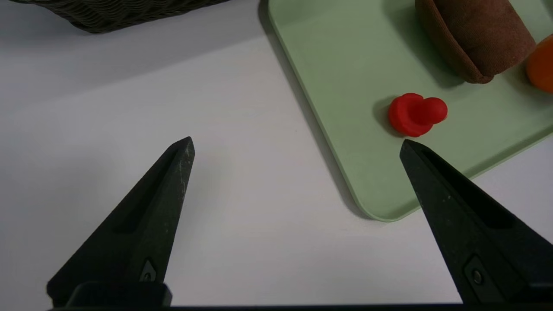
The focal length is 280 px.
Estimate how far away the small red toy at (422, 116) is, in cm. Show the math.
Actual size ≈ 5.0 cm
Edges: (388, 110), (442, 120)
Size in pixels = √((442 - 388)² + (120 - 110)²) = 55 px
Distance from the camera = focal length × actual size / size in pixels = 280 × 5.0 / 55 = 25.5 cm
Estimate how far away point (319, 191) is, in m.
0.27
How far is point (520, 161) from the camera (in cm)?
31.9
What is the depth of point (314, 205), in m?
0.27
